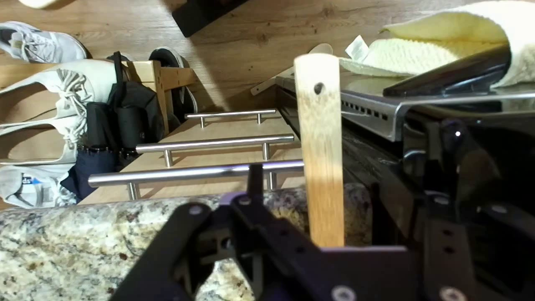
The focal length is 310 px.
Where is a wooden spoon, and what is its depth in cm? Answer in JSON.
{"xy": [323, 159], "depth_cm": 18.7}
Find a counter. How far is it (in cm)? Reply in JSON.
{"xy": [80, 244], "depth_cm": 19.5}
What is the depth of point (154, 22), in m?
0.92
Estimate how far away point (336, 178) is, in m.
0.19
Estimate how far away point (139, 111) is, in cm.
52.2
